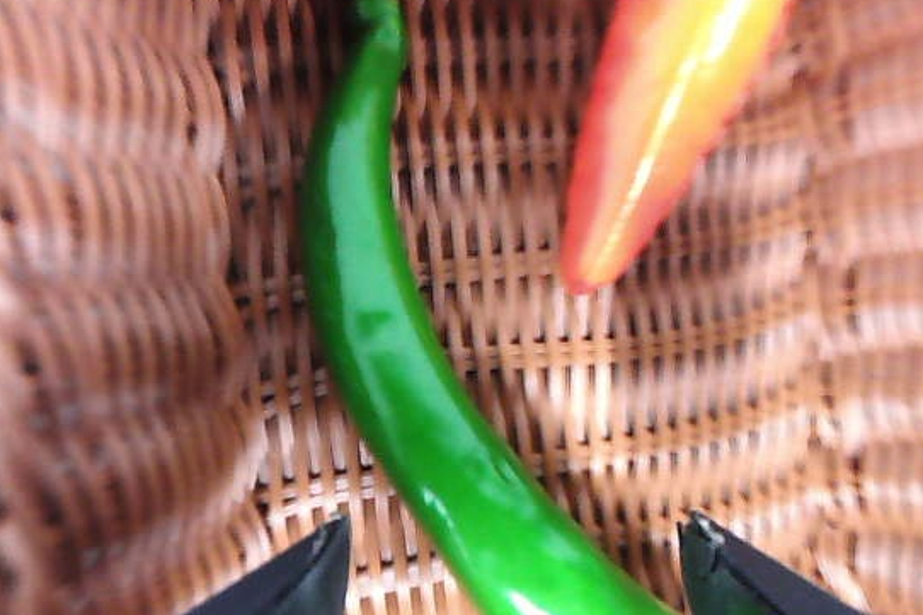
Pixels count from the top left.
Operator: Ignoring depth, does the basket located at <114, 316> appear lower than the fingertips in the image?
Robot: no
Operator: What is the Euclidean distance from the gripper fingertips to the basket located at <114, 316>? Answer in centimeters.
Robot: around 7.6 cm
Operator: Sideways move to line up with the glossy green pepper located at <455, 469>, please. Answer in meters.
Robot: left by 0.012 m
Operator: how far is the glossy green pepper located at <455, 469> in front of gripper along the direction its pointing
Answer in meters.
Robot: around 0.016 m
